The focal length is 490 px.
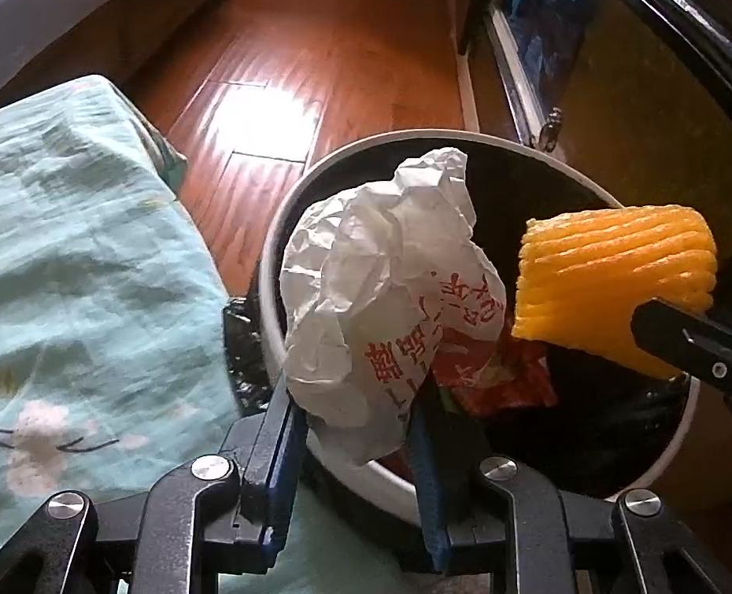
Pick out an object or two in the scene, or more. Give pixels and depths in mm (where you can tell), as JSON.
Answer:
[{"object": "floral teal cloth", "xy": [44, 289], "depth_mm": 196}, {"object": "crumpled white paper wrapper", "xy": [382, 289], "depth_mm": 87}, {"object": "black cabinet", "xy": [689, 14], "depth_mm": 246}, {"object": "white trash bin", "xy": [289, 242]}]

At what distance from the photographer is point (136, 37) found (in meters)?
0.987

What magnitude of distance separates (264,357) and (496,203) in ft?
0.547

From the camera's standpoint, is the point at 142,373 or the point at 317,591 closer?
the point at 317,591

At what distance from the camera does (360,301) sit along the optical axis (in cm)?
8.6

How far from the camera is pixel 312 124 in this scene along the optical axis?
1109mm

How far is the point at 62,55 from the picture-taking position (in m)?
0.703

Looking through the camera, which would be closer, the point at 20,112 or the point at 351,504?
the point at 351,504

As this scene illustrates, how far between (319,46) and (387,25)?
0.328 m

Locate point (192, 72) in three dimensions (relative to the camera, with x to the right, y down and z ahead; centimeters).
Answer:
(-48.6, -62.1, 119.3)

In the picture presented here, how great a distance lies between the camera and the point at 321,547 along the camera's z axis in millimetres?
156

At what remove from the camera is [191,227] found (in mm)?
240

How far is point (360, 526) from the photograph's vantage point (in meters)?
0.162

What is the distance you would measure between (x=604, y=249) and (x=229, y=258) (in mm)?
772

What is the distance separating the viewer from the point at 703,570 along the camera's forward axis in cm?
4.9

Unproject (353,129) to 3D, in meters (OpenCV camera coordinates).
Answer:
(-0.028, -0.399, 1.113)

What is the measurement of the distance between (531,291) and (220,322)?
12.8cm

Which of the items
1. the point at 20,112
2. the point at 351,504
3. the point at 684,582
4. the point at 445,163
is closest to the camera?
the point at 684,582
